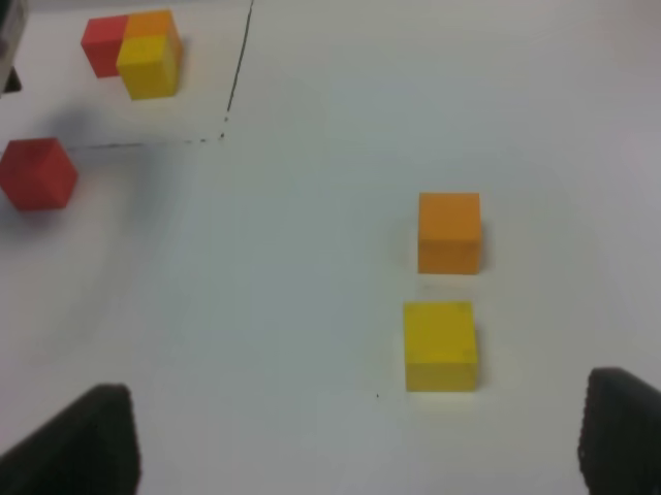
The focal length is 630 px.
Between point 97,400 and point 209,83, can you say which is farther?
point 209,83

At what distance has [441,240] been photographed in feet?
1.325

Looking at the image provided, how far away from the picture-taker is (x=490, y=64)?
574 mm

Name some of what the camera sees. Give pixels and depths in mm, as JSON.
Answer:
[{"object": "template", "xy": [135, 46], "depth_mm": 565}, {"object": "loose orange cube", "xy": [449, 232], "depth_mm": 404}]

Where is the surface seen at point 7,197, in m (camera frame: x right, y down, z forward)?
(-0.253, -0.040, 0.494)

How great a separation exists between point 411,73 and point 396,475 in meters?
0.365

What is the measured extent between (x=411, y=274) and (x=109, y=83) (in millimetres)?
362

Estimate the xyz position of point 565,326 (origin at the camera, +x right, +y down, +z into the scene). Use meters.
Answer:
(0.148, 0.050, 0.403)

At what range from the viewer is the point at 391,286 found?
0.433 m

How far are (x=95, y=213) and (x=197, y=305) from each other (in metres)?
0.132

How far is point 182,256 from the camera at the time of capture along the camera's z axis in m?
0.466

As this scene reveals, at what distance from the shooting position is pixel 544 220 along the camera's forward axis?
1.499 ft

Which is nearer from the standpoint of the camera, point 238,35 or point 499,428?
point 499,428

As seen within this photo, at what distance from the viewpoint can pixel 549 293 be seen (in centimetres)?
41.9

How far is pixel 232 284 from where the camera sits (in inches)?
17.57

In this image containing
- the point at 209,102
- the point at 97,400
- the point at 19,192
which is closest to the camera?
the point at 97,400

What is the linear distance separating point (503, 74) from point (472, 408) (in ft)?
1.053

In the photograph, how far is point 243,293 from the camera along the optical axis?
44.1 centimetres
